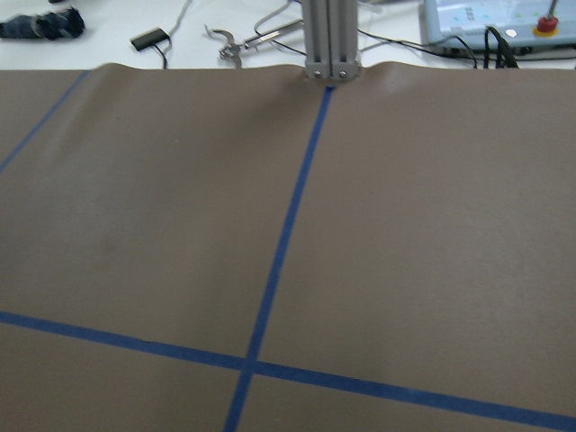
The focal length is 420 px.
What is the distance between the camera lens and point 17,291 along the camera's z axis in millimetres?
411

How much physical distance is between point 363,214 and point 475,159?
5.21 inches

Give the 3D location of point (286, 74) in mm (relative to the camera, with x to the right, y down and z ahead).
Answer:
(-2, -190, 562)

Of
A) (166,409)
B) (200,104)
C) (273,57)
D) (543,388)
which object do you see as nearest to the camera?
(543,388)

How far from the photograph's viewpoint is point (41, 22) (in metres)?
0.961

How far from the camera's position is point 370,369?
31.5cm

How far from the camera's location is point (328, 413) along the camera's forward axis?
0.301 metres

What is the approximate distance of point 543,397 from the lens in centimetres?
28.6

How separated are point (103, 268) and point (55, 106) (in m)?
0.326

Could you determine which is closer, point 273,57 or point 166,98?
point 166,98

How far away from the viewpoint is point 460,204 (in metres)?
0.392

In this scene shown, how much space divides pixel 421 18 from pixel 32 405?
83.7cm

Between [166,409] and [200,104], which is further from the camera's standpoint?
[200,104]

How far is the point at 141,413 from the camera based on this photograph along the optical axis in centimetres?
32.1

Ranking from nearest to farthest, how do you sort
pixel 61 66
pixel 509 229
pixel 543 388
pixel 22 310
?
pixel 543 388
pixel 509 229
pixel 22 310
pixel 61 66

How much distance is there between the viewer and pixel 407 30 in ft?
2.533

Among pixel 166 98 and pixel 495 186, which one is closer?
pixel 495 186

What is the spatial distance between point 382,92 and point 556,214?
239 mm

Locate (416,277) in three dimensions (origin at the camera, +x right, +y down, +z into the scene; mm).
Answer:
(109, 54, 354)

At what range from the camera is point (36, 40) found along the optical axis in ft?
3.295

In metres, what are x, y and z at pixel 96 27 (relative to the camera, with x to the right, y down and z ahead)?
(-0.460, -0.450, 0.995)

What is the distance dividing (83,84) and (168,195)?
12.02 inches

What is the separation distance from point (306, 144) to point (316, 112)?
0.055m
